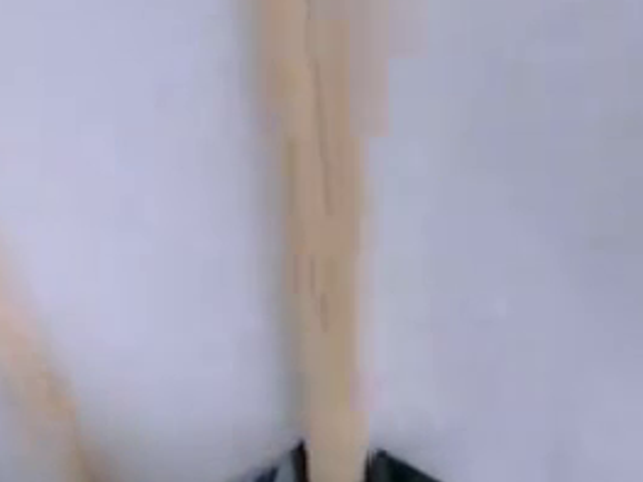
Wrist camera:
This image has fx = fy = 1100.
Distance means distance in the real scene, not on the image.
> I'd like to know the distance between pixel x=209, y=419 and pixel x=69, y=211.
29 millimetres.
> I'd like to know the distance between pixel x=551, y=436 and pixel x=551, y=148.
34 millimetres.
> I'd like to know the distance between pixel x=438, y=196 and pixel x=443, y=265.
8 millimetres.
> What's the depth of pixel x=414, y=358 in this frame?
125 millimetres.
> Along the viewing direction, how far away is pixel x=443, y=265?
121 millimetres.
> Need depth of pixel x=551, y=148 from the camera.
115 millimetres.
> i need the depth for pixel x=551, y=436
126 millimetres.
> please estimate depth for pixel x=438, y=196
118 millimetres.
